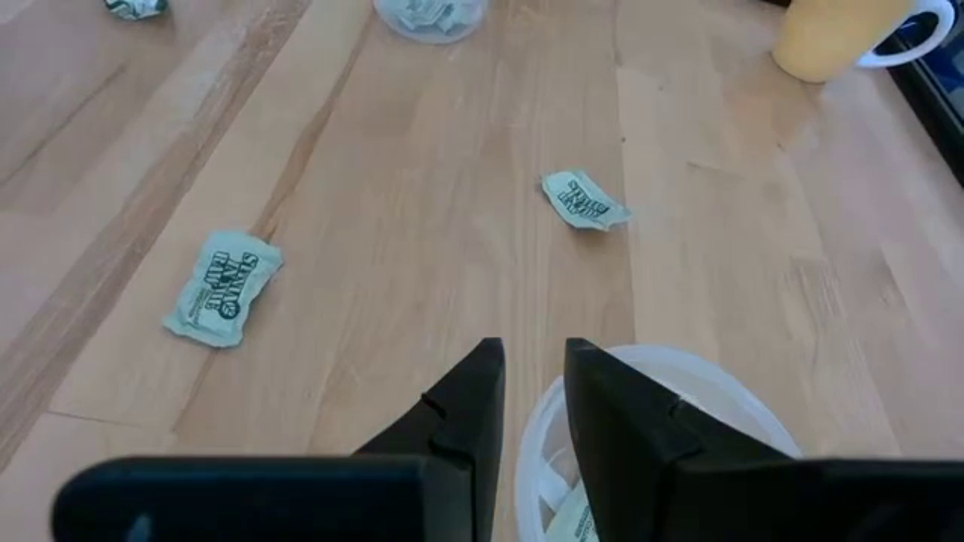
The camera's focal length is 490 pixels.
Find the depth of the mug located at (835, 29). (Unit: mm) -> 394 millimetres
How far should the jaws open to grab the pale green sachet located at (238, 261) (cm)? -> 2.8 centimetres
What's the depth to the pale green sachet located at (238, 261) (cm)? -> 21.7 centimetres
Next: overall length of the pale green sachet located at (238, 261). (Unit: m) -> 0.051 metres
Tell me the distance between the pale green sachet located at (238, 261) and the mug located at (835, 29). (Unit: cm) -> 47.5 centimetres
